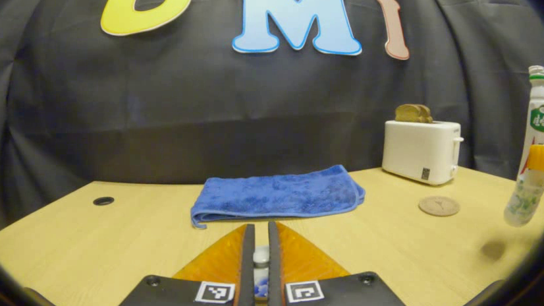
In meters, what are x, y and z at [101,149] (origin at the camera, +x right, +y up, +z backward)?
(-0.503, -0.002, -0.476)

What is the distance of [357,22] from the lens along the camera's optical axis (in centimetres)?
53.3

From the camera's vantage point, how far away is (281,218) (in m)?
0.384

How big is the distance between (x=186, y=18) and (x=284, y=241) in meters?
0.628

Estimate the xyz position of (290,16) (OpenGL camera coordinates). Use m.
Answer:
(0.063, 0.448, -0.490)

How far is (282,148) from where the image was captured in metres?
0.571

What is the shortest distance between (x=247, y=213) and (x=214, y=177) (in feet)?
0.749

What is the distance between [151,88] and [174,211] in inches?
14.08

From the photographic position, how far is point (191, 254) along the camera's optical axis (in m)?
0.269

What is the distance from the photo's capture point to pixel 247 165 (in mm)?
567

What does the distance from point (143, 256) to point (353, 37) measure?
80.6 centimetres

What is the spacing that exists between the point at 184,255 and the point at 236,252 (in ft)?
0.743

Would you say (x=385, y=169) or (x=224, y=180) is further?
(x=385, y=169)

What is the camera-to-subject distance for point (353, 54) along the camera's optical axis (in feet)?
1.804

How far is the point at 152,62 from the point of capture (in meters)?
0.447

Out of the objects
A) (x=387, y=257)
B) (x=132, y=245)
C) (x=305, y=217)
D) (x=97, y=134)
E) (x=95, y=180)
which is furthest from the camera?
(x=95, y=180)

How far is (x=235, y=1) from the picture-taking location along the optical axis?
1.488ft

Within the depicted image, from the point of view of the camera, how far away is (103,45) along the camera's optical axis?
391 millimetres

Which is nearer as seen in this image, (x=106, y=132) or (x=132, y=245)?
(x=132, y=245)

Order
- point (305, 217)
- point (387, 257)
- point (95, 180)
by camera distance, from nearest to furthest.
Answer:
1. point (387, 257)
2. point (305, 217)
3. point (95, 180)

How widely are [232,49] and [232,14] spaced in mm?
129

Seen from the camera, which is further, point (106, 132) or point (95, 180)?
point (95, 180)

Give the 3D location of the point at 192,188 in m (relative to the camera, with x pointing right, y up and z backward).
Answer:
(-0.215, -0.113, -0.540)
